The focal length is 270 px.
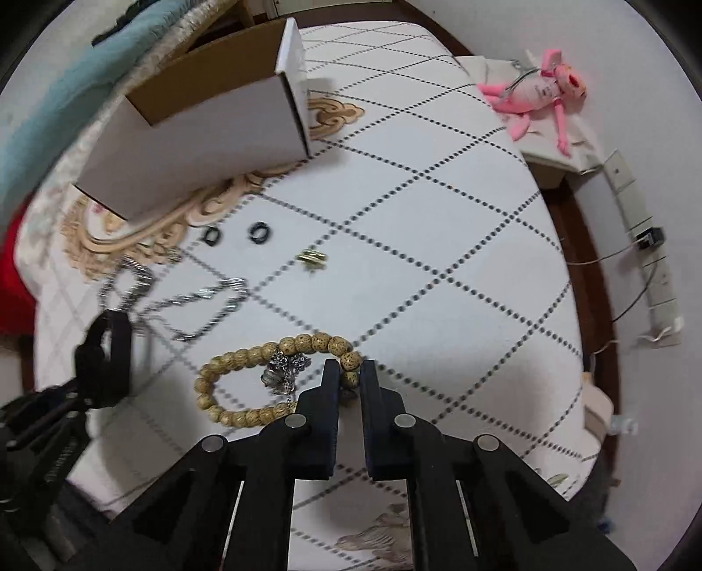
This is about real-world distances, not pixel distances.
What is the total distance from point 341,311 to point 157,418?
0.147 metres

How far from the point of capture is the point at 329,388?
0.099 metres

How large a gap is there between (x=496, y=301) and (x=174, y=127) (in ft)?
0.678

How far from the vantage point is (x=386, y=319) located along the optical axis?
0.137 meters

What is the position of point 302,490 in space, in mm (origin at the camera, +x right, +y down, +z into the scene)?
(-25, 106, 121)

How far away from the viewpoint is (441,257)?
14.1 cm

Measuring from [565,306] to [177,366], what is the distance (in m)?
0.244

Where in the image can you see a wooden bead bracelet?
[246,356]

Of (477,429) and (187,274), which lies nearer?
(477,429)

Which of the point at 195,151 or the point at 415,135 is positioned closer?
the point at 195,151

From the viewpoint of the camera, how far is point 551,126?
42.1 centimetres

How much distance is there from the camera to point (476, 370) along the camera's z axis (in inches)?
4.98

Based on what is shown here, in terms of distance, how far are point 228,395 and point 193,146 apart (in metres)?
0.151

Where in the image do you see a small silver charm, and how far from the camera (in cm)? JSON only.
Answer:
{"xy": [285, 371], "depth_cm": 13.6}

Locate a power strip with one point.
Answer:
(650, 264)

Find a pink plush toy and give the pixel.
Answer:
[540, 95]

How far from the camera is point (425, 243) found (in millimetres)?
144

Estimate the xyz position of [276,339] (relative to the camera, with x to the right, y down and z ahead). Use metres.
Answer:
(-0.039, 0.022, 0.141)

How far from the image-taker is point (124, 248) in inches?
6.69

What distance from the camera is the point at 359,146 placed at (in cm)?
16.3
